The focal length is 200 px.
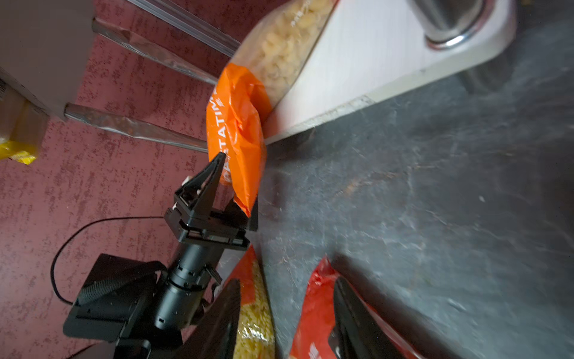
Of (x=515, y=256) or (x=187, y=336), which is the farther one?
(x=187, y=336)

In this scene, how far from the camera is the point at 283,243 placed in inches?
12.28

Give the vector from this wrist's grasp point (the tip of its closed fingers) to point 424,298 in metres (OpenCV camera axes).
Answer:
(0.107, 0.037, 0.057)

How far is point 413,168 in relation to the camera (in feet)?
0.577

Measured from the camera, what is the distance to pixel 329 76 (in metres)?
0.194

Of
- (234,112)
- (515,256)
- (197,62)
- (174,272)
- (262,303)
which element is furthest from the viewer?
(197,62)

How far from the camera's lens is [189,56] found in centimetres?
55.9

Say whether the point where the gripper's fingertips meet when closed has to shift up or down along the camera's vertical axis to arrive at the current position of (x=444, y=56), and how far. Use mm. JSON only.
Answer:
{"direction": "up", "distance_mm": 112}

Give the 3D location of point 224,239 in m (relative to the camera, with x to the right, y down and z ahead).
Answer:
(-0.072, 0.074, 0.245)

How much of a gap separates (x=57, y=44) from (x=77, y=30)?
0.057m

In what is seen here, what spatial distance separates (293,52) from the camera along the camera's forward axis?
0.714 ft

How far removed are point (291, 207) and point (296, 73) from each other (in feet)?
0.579

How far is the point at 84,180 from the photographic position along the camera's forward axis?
438mm

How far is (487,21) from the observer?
0.099 metres

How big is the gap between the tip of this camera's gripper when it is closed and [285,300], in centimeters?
21.9

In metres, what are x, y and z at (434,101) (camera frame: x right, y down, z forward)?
(0.130, -0.058, 0.172)

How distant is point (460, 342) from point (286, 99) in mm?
256

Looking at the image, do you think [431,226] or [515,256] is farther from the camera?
[431,226]

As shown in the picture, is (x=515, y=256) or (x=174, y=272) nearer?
(x=515, y=256)

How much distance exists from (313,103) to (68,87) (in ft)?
1.397

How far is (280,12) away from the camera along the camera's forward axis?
209mm

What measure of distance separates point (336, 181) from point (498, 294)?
0.153 m

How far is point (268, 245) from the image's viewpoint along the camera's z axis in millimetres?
348

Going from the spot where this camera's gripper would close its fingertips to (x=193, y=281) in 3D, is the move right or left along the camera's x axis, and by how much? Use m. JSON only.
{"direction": "left", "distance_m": 0.105}

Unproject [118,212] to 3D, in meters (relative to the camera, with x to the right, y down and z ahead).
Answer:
(-0.385, 0.083, 0.469)

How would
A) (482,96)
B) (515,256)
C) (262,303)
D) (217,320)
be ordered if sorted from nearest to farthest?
1. (217,320)
2. (515,256)
3. (482,96)
4. (262,303)

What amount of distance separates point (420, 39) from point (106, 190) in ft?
1.973
